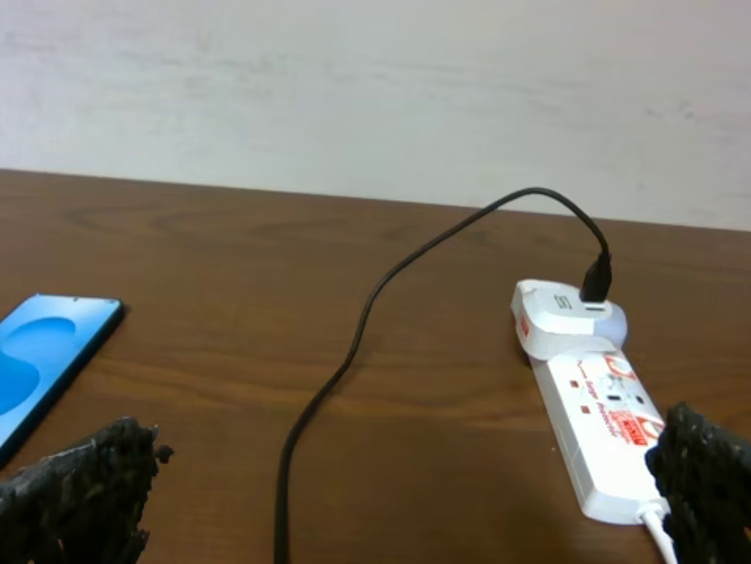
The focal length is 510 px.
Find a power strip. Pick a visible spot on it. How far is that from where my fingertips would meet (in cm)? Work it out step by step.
Where the fingertips would meet: pixel (391, 466), depth: about 9.5 cm
Power strip: pixel (570, 331), depth: about 33.2 cm
Forward = object depth - fingertip depth = 33.2 - 9.5 = 23.7 cm
Right of the fingertips: about 11.6 cm
Down from the fingertips: about -0.1 cm
Distance = sqrt(forward^2 + right^2 + down^2) = sqrt(23.7^2 + 11.6^2 + (-0.1)^2) = 26.4 cm
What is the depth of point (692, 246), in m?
0.567
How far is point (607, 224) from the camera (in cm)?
60.2
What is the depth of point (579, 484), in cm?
28.0
